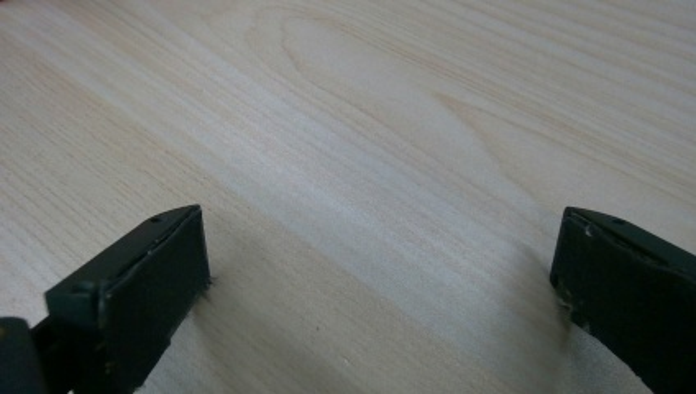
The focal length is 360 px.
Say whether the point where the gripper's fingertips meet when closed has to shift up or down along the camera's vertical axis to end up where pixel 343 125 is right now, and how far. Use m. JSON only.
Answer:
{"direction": "up", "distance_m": 0.035}

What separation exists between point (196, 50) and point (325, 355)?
142mm

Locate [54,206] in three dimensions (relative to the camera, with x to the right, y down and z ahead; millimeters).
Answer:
(-106, 3, 128)

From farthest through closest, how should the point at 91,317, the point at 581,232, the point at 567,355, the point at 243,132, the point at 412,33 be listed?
1. the point at 412,33
2. the point at 243,132
3. the point at 567,355
4. the point at 581,232
5. the point at 91,317

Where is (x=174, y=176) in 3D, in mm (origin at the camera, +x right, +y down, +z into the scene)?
(-64, -8, 133)

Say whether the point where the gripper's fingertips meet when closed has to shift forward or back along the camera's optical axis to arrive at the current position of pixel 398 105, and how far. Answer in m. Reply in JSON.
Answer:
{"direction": "forward", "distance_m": 0.034}

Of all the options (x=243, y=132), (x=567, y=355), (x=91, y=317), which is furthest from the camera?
(x=243, y=132)

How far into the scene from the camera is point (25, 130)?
143 mm

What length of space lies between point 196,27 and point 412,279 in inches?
5.97

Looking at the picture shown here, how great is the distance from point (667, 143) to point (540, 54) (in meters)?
0.061

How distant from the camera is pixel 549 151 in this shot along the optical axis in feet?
0.448

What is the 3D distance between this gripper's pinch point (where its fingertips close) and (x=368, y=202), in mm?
16

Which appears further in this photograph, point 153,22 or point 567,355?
point 153,22

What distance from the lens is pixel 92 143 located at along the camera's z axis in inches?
5.50

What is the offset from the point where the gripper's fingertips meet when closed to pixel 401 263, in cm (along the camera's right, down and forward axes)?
(0.9, 1.5, 0.5)

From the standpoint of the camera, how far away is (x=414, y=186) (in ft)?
0.427

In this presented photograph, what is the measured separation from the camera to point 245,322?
0.110 metres

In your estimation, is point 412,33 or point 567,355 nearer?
point 567,355

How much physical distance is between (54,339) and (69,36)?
0.169 meters

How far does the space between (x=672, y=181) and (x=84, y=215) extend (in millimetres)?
214

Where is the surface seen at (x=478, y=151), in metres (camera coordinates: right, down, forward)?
(0.050, -0.017, 0.136)

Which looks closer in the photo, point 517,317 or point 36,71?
point 517,317

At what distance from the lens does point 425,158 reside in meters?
0.135

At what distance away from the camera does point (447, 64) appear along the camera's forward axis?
15.7 cm

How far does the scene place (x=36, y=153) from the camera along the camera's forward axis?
138 millimetres

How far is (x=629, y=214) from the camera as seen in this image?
0.125 m

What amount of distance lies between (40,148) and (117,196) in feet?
0.138
